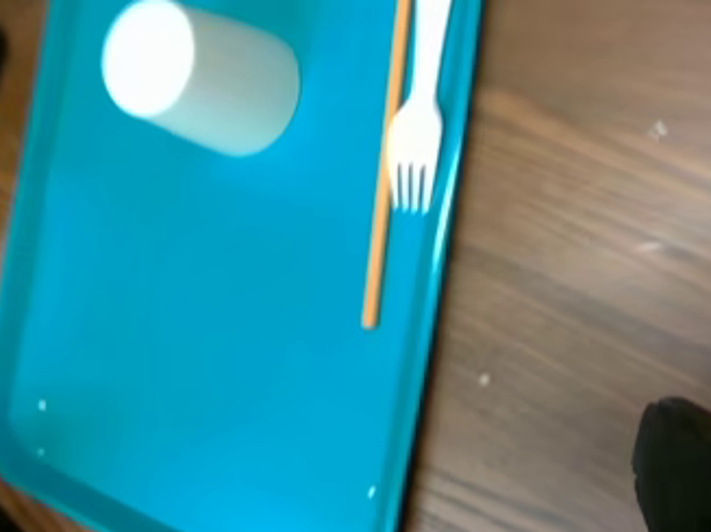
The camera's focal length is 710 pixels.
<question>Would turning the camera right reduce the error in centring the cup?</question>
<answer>No.</answer>
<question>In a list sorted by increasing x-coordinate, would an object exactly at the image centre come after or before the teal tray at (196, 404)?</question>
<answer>After.</answer>
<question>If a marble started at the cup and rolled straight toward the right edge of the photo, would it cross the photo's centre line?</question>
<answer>Yes.</answer>
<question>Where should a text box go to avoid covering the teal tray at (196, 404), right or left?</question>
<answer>Right.</answer>
